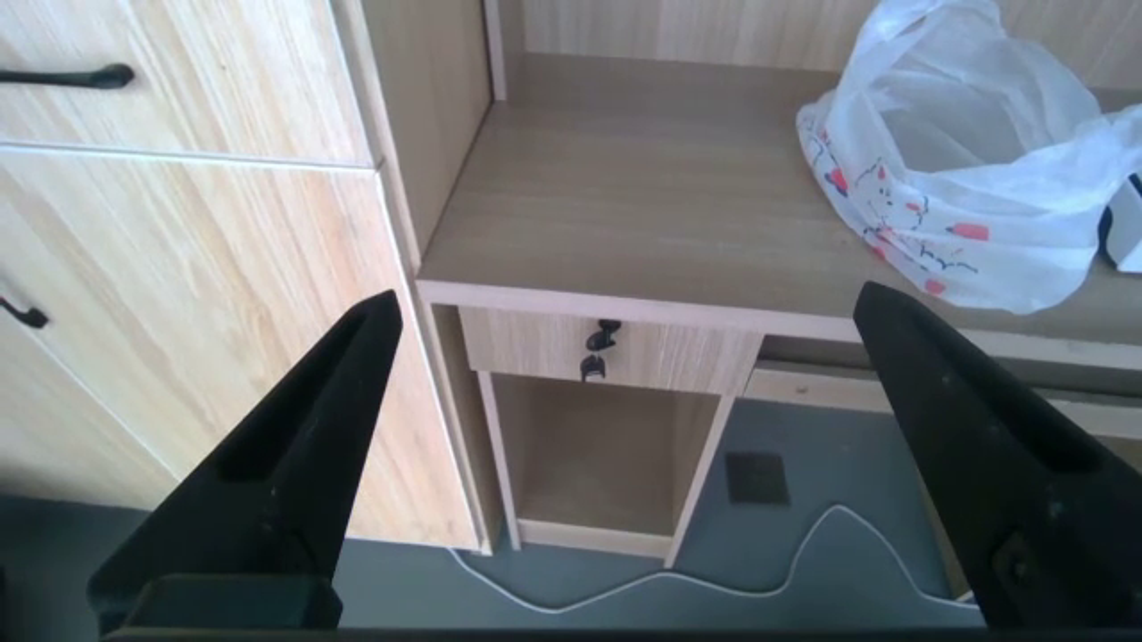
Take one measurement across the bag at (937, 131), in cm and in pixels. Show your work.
Physical size ≈ 27.3 cm
Edges: (845, 67), (1098, 244)
Size in the image = √((1098 − 845)² + (244 − 67)²) = 309 px
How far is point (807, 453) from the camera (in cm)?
119.4
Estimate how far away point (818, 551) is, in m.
1.07
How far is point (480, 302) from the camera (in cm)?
52.8
